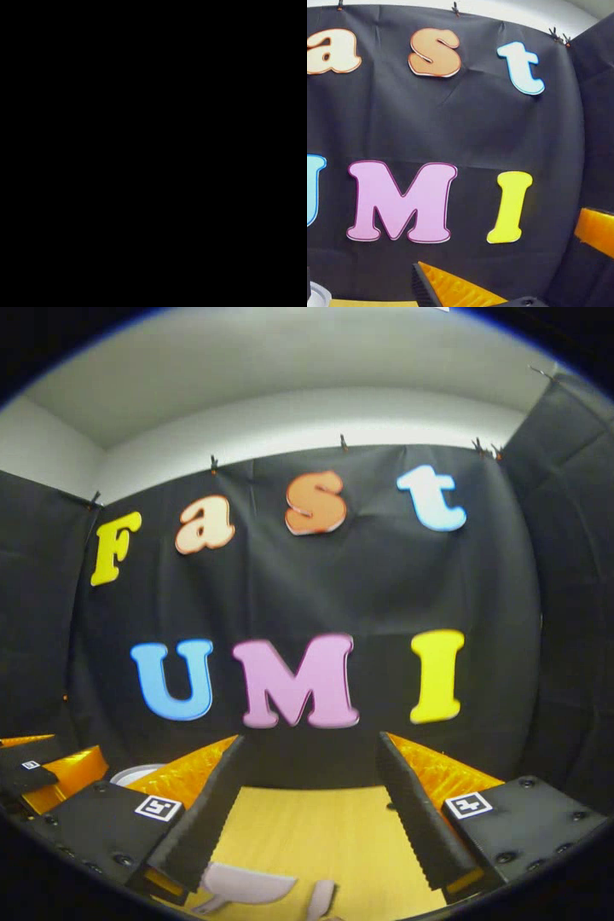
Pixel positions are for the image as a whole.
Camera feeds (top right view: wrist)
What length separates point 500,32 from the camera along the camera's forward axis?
2.199 feet

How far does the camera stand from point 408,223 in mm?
566

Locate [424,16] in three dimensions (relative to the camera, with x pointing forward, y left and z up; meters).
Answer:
(0.595, 0.058, 0.452)

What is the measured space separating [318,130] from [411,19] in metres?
0.444

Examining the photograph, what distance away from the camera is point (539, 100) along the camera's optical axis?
0.702 m

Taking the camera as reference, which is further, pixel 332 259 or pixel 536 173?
pixel 536 173

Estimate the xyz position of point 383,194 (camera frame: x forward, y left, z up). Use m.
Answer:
(0.542, 0.181, -0.110)

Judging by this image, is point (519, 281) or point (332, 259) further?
point (519, 281)

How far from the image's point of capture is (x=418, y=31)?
587 mm

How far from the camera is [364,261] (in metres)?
0.529

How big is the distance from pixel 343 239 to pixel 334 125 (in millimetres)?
331

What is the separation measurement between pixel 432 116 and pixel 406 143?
0.103 metres

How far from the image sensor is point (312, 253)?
483 mm

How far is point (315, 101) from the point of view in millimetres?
493

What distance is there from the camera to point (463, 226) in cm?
61.4

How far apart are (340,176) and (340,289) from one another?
14.80 inches

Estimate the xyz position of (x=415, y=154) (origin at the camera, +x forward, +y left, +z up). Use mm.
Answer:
(575, 109, -4)

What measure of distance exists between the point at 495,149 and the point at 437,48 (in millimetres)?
340

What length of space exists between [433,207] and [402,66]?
0.415 metres

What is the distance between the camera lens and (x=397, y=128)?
0.559 meters
